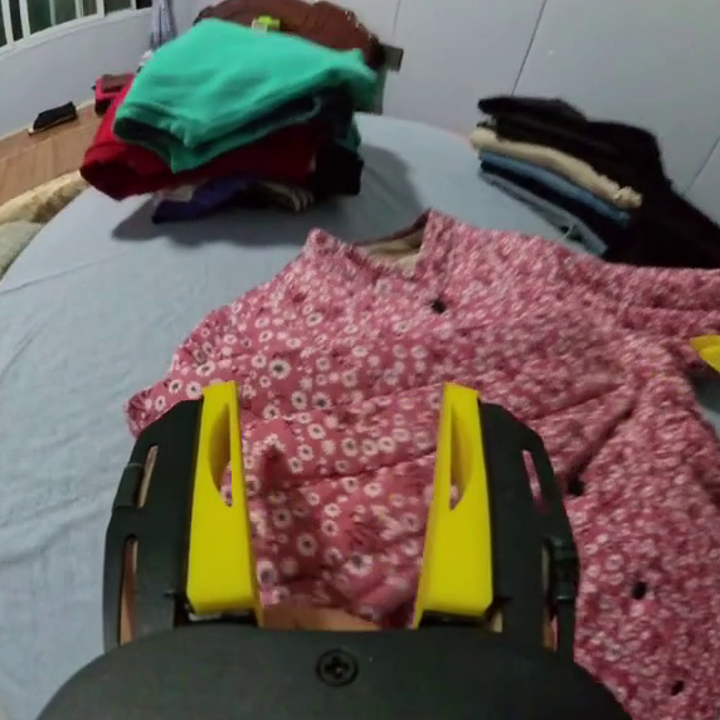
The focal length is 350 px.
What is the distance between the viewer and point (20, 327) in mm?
300

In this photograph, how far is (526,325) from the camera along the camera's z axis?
29.2 centimetres

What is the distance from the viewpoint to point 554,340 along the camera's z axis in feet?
0.95

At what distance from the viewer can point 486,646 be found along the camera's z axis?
0.147 ft

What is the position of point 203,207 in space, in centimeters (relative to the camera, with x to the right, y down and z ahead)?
(-21.4, -21.8, 44.5)

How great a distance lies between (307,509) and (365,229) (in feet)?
1.35

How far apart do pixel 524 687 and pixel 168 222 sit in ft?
1.86

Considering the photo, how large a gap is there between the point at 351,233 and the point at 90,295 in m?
0.35

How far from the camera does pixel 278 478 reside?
205mm

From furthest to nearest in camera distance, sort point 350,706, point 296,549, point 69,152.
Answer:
point 69,152 > point 296,549 > point 350,706

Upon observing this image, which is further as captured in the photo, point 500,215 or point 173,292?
point 500,215

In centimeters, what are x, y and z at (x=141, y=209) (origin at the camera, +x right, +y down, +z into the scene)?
(-32.9, -23.9, 45.9)

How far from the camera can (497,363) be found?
10.99 inches

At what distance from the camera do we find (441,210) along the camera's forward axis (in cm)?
57.7

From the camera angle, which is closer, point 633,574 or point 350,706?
point 350,706

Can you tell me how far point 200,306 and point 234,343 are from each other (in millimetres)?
101

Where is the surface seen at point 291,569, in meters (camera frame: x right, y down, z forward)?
(-0.037, 0.114, 0.170)

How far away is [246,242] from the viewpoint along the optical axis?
44.0 cm

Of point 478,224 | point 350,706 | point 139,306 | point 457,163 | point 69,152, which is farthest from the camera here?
point 69,152

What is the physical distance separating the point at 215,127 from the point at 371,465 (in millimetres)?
407

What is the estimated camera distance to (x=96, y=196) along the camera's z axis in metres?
0.47

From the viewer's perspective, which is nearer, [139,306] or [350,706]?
[350,706]

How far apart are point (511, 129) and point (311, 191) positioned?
46.2 centimetres
